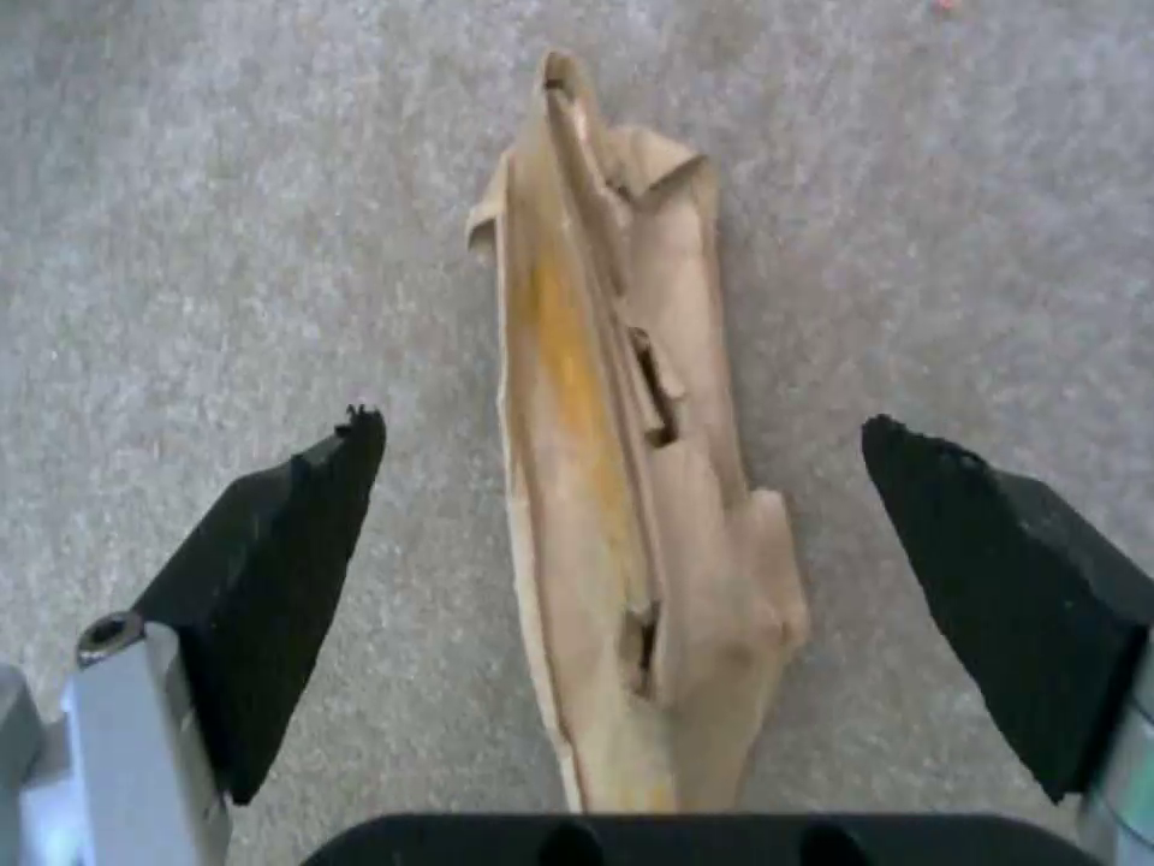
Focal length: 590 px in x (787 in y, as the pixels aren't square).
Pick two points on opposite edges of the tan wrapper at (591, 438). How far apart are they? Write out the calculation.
Actual size ≈ 7.8 cm
Opposite edges: (504, 453), (734, 414)
Apparent size = √((734 - 504)² + (453 - 414)²) = 233 px
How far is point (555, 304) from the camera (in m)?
0.188
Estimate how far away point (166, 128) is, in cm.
27.4
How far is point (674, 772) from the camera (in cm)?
17.3
